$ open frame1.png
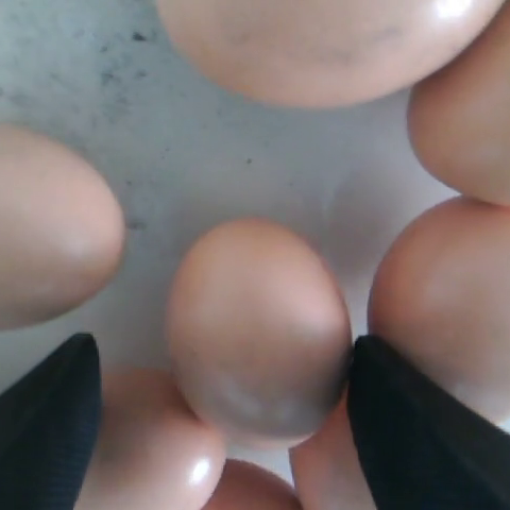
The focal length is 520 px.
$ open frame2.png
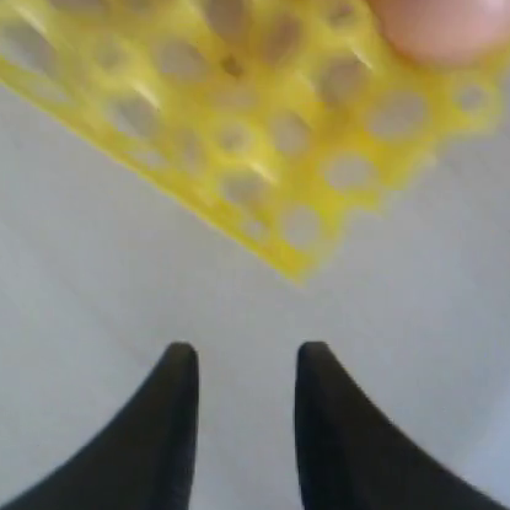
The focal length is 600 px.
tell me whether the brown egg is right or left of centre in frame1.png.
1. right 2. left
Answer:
1
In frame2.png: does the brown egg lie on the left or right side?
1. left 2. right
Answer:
2
